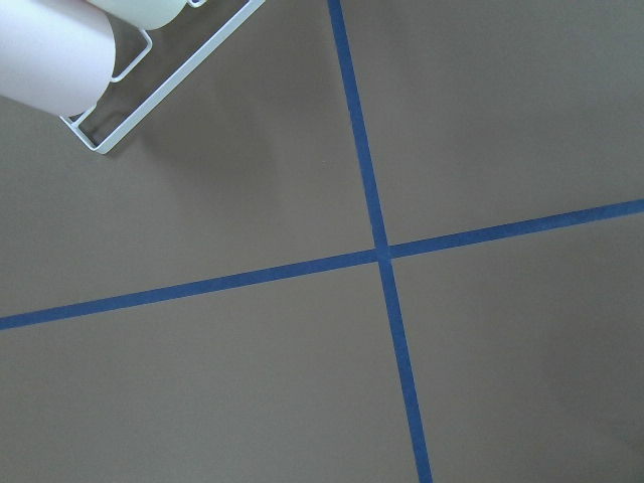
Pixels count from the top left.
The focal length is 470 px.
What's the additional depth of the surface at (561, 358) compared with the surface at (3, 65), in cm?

10.3

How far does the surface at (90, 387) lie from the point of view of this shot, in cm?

37.2

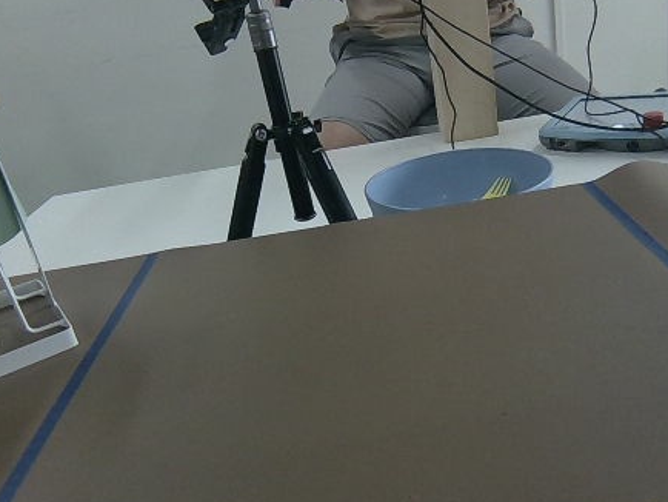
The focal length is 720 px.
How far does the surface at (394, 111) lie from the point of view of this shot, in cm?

144.9

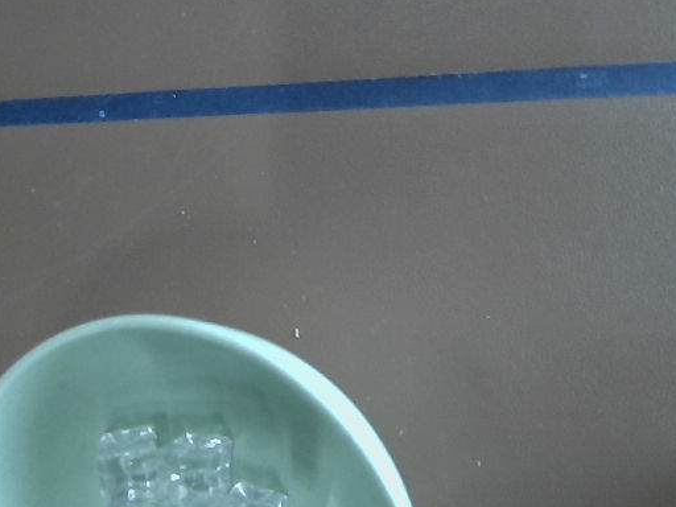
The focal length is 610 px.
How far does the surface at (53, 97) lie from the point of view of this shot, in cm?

22.0

